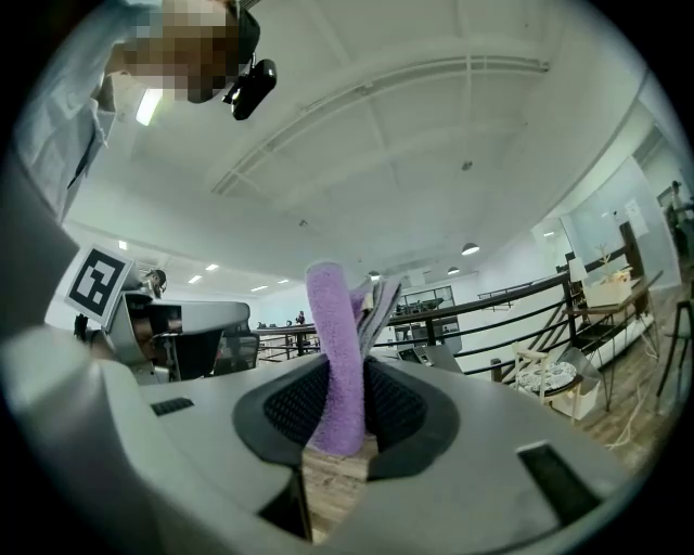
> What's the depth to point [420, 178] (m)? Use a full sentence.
The range from the camera to point [420, 178] is 2.939m.
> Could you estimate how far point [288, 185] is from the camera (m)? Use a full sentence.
Point [288, 185] is at a depth of 2.843m.
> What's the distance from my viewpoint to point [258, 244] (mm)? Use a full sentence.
The distance between the lens and point [258, 244] is 3297mm.
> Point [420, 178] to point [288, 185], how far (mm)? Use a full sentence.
The distance of point [420, 178] from point [288, 185] is about 2633mm.
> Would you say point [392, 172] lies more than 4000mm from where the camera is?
No
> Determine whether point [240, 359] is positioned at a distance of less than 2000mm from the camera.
Yes
